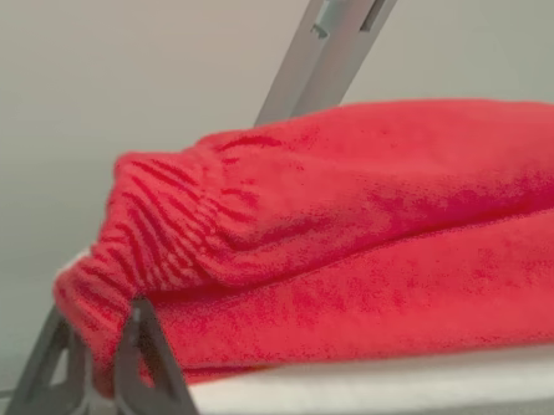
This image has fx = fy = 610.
need distance the spot at pixel [268, 11] to the spot at pixel [36, 70]
Use mm.
Answer: ~143 mm
the depth at the spot at pixel [169, 107]? Use mm.
Answer: ~388 mm
Seen from the camera, which is farther off, the spot at pixel [56, 90] or the spot at pixel [359, 42]?
Answer: the spot at pixel [359, 42]
In this image, is the spot at pixel [36, 70] over 600 mm away from the camera?
Answer: no
From this vantage point, how far off is the spot at pixel [117, 41]? Use mm.
Answer: ~345 mm
Range to the spot at pixel [268, 11]? Use mm.
Answer: ~390 mm
